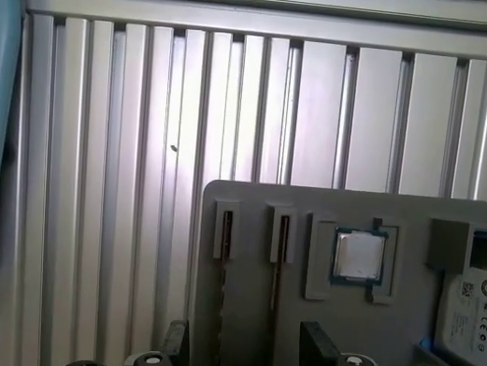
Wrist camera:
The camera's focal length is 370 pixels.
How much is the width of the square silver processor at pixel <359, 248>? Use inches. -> It measures about 1.3 in.
